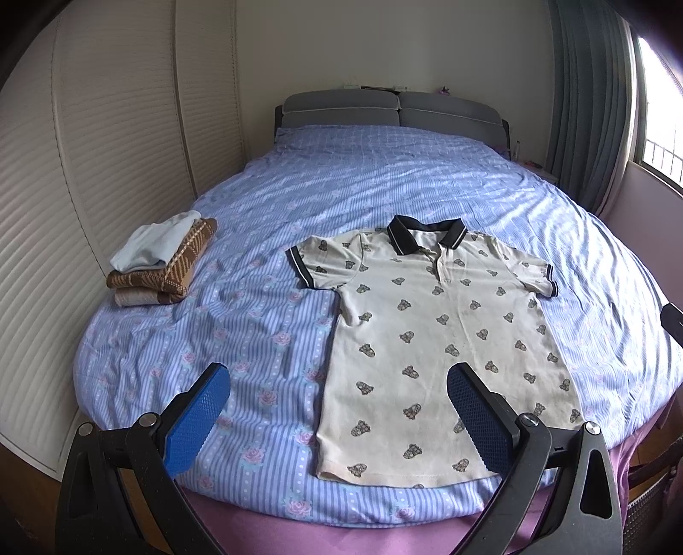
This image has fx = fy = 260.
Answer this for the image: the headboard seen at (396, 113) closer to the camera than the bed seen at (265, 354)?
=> Nope
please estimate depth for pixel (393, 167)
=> Approximately 92.5 cm.
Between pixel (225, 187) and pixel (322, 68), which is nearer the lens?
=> Pixel (225, 187) is closer.
